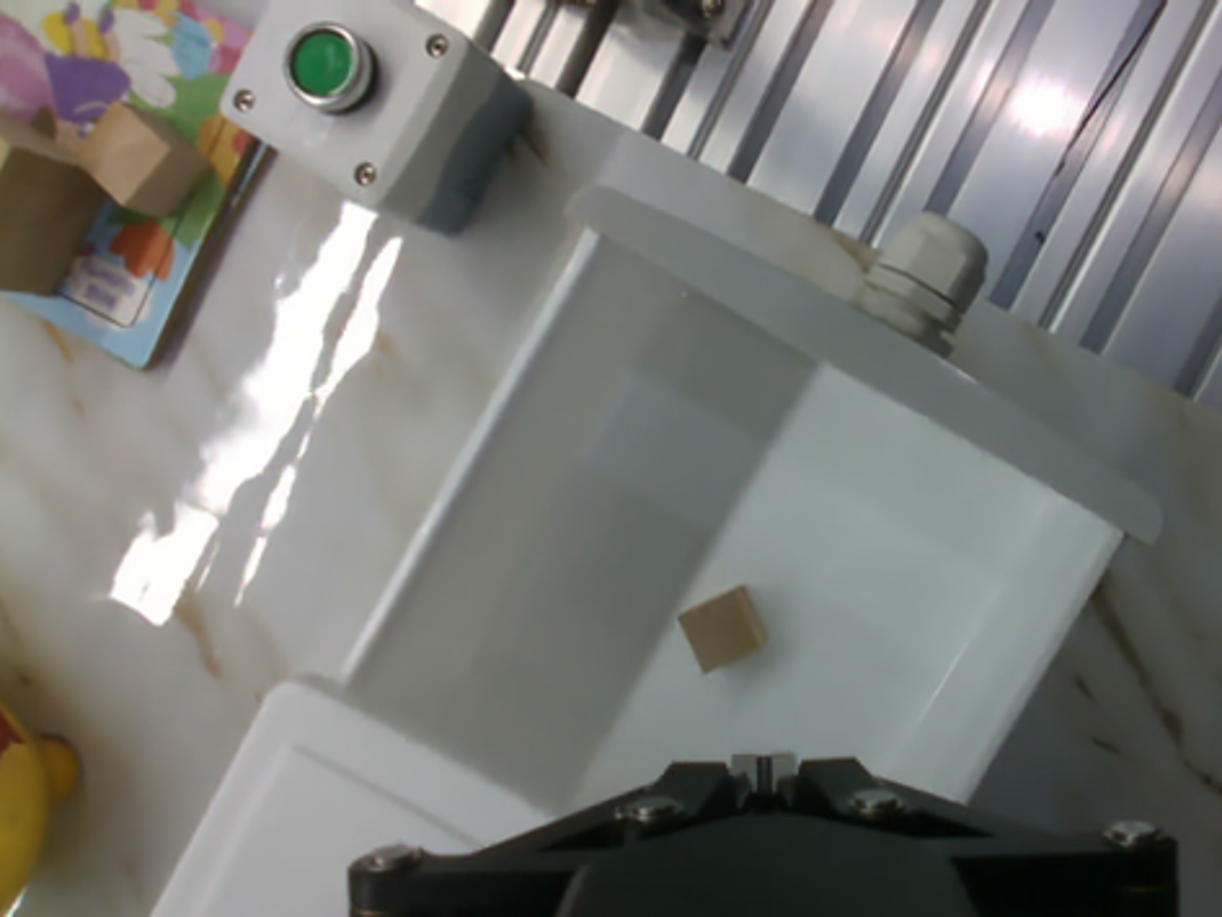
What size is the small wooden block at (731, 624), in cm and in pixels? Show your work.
True size ≈ 2.2 cm
Opposite edges: (692, 644), (755, 613)
Size in the image = √((755 - 692)² + (644 - 613)²) = 70 px
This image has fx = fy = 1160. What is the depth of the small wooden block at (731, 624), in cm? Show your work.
Distance from the camera = focal length · true size / size in the image = 1160 · 2.2 / 70 = 36.5 cm
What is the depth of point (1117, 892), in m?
0.120
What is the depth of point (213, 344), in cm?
49.6
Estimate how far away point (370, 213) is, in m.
0.489
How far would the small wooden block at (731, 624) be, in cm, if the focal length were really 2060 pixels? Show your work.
Distance from the camera = focal length · true size / size in the image = 2060 · 2.2 / 70 = 64.7 cm
